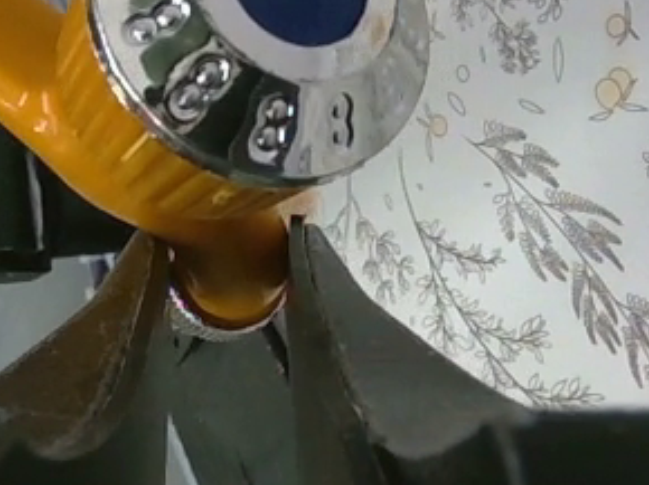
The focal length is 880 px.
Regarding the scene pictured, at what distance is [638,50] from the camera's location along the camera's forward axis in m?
0.263

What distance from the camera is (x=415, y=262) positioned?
0.349 metres

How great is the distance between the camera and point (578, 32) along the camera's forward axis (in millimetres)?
279

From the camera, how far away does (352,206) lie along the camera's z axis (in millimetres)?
376

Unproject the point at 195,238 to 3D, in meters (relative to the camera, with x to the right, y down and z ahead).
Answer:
(-0.019, -0.001, 0.128)

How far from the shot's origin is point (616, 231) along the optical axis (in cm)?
27.7

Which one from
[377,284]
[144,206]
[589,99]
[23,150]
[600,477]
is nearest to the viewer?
[600,477]

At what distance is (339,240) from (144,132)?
0.923 feet

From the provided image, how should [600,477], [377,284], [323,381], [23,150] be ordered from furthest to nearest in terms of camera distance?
[23,150], [377,284], [323,381], [600,477]

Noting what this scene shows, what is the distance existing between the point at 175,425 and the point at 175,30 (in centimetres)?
4.5

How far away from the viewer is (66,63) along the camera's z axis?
0.371 ft

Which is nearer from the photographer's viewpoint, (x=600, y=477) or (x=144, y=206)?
(x=600, y=477)

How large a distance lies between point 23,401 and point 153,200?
4.5 cm

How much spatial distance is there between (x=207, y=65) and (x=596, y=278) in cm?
21.0

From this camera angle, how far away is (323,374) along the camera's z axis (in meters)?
0.091

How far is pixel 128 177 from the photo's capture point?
11.4cm

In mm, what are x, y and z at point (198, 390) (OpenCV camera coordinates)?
(-71, 80, 491)

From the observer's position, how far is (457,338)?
13.18 inches

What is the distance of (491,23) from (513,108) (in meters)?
0.031

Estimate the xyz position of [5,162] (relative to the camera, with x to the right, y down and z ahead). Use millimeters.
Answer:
(-164, -41, 436)

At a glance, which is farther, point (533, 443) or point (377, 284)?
point (377, 284)

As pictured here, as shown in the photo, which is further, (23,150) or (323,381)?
(23,150)
